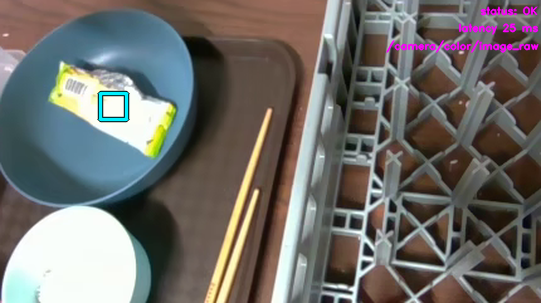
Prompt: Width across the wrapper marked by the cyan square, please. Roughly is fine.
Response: Approximately 6 centimeters.

